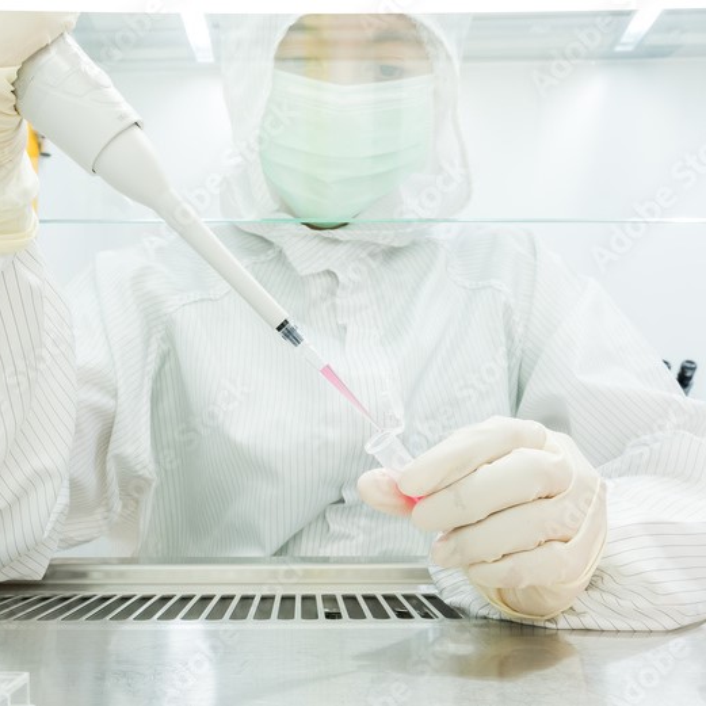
The micropipette at pixel (136, 167) lies at roughly 556 mm from the camera.
The surface at (553, 117) lies at roughly 554 mm from the camera.
The surface at (21, 73) is at a depth of 591 mm.
The distance of the surface at (563, 203) from the micropipette at pixel (136, 167) is about 238 mm.
Along the camera's viewing axis, the surface at (563, 203) is 569 mm out.
From where the picture was taken, the surface at (491, 76) is about 569 mm away.
The 3D distance between the surface at (491, 76) and the surface at (21, 73) comes to 273 mm.
